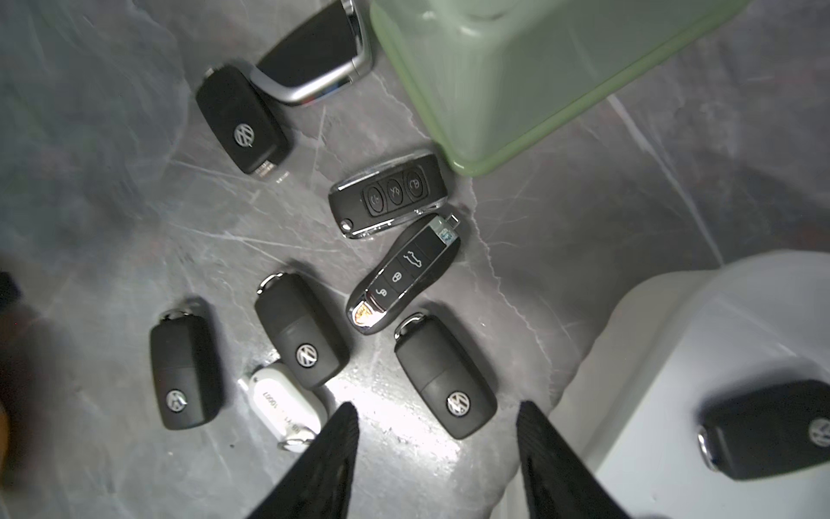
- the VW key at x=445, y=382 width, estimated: 3 centimeters.
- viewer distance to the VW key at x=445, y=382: 16 centimeters.
